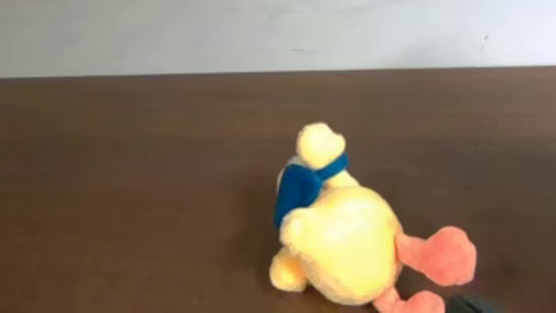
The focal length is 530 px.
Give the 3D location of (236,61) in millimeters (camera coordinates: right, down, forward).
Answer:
(-51, -114, 637)

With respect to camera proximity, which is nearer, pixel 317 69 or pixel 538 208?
pixel 538 208

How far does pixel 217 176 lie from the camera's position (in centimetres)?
45.3

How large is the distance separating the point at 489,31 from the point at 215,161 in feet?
1.09

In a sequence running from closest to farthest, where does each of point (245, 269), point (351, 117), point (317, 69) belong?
point (245, 269)
point (351, 117)
point (317, 69)

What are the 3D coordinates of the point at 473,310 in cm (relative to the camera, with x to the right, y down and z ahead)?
(3.1, 2.5, 9.3)

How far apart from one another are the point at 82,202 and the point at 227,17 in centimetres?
28.9

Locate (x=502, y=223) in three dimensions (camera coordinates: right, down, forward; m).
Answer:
(0.150, 0.045, 0.391)

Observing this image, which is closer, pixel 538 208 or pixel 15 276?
pixel 15 276

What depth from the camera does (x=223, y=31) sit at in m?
0.62

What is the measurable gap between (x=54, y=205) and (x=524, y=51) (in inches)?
19.81

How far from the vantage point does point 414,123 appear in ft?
1.69

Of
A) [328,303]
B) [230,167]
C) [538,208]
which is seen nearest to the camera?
[328,303]

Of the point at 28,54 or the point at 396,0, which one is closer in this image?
the point at 396,0

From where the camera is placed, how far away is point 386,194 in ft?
1.39

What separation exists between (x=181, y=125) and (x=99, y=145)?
0.09 metres

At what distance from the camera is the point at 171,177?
1.485 feet

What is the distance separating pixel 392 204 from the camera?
412 mm

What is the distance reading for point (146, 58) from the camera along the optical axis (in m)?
0.64

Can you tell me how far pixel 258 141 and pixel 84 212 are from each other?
6.74 inches

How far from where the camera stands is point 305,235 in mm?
300

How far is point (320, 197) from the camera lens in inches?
12.78

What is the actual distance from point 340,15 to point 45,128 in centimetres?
34.5
